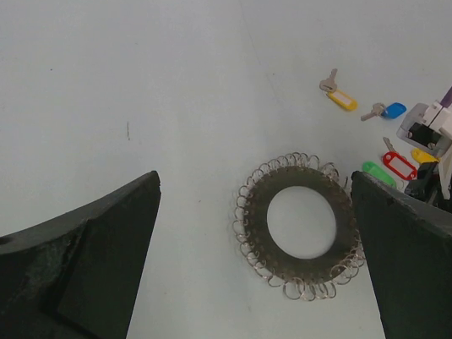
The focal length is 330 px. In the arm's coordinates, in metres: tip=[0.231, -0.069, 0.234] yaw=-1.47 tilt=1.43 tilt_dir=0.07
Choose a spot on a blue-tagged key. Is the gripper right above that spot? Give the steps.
Blue-tagged key: at (394, 110)
Where the gripper would land: (216, 270)
Gap right in the image ~ 0.251 m
Gap up in the image ~ 0.230 m
Image right, in the arm's axes = (cos(yaw), sin(yaw)) = (cos(-1.47), sin(-1.47)) = (0.101, -0.995)
Image up, in the arm's axes = (-sin(yaw), cos(yaw)) = (0.995, 0.101)
Move = gap right * image right + gap up * image up = 0.251 * (0.101, -0.995) + 0.230 * (0.995, 0.101) = (0.254, -0.227) m
New position = tip + move = (0.231, -0.069) + (0.254, -0.227) = (0.485, -0.296) m
Length of the move = sqrt(0.254**2 + (-0.227)**2) = 0.341 m
Lined up (within 0.02 m)? 0.341 >= 0.02, so no
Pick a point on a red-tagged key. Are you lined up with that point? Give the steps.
Red-tagged key: at (393, 160)
Where the gripper would land: (216, 270)
Gap right in the image ~ 0.230 m
Gap up in the image ~ 0.145 m
Image right, in the arm's axes = (cos(yaw), sin(yaw)) = (cos(-1.47), sin(-1.47)) = (0.101, -0.995)
Image up, in the arm's axes = (-sin(yaw), cos(yaw)) = (0.995, 0.101)
Move = gap right * image right + gap up * image up = 0.230 * (0.101, -0.995) + 0.145 * (0.995, 0.101) = (0.168, -0.214) m
New position = tip + move = (0.231, -0.069) + (0.168, -0.214) = (0.399, -0.283) m
Length of the move = sqrt(0.168**2 + (-0.214)**2) = 0.272 m
Lined up (within 0.02 m)? 0.272 >= 0.02, so no
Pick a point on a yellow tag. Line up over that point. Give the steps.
Yellow tag: at (338, 96)
Where the gripper would land: (216, 270)
Gap right in the image ~ 0.163 m
Gap up in the image ~ 0.243 m
Image right, in the arm's axes = (cos(yaw), sin(yaw)) = (cos(-1.47), sin(-1.47)) = (0.101, -0.995)
Image up, in the arm's axes = (-sin(yaw), cos(yaw)) = (0.995, 0.101)
Move = gap right * image right + gap up * image up = 0.163 * (0.101, -0.995) + 0.243 * (0.995, 0.101) = (0.258, -0.138) m
New position = tip + move = (0.231, -0.069) + (0.258, -0.138) = (0.489, -0.207) m
Length of the move = sqrt(0.258**2 + (-0.138)**2) = 0.293 m
Already lined up (within 0.02 m)? 0.293 >= 0.02, so no
